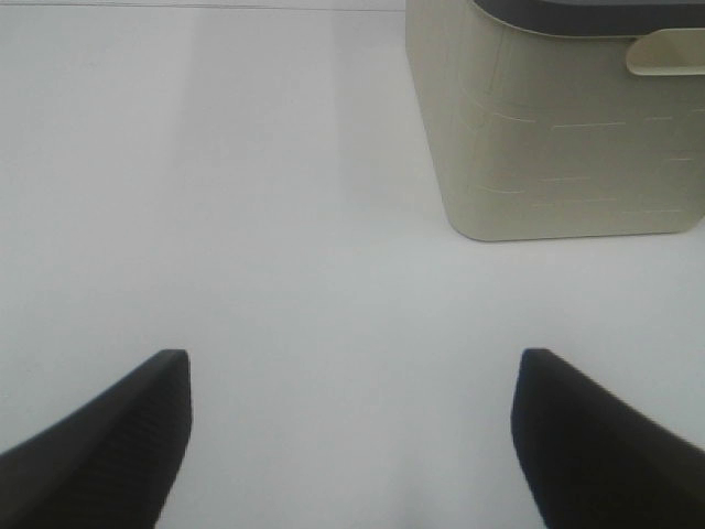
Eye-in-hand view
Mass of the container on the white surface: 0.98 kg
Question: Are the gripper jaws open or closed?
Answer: Open, with nothing between them

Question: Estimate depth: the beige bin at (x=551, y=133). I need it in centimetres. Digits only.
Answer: 36.4

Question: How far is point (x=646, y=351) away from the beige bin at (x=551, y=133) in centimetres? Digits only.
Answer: 17.1

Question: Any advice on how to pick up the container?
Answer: Grip it by the rim or the handle-like feature near its top and lift it slowly, keeping it level.

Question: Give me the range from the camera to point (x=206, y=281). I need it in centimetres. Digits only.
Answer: 41.5

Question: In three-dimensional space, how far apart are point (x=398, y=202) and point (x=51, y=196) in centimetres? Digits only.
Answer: 29.0

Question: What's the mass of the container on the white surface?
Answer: The container's mass is 0.98 kg.

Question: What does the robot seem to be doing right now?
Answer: The gripper seems to be approaching a container on a white surface, with nothing held yet.

